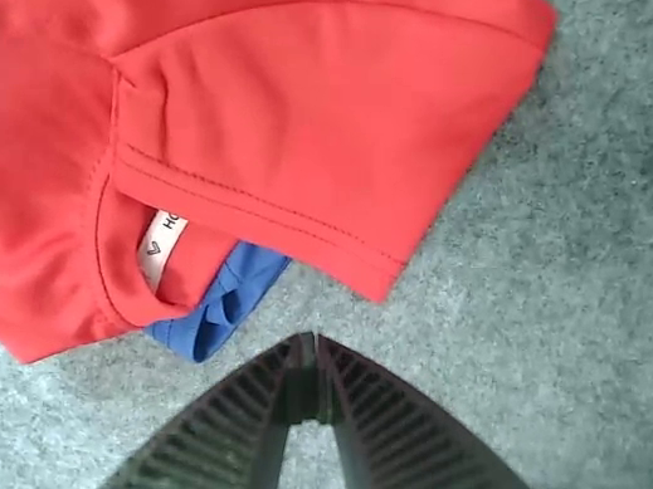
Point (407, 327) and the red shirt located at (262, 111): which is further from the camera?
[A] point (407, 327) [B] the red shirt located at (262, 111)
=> [A]
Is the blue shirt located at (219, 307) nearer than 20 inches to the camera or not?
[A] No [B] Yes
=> [B]
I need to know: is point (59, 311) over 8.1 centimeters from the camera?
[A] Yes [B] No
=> [A]
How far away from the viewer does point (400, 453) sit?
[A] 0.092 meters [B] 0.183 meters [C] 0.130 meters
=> [A]
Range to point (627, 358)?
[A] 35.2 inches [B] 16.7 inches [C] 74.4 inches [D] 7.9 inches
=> [D]
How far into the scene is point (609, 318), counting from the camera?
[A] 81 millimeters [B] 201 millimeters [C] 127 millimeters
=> [B]
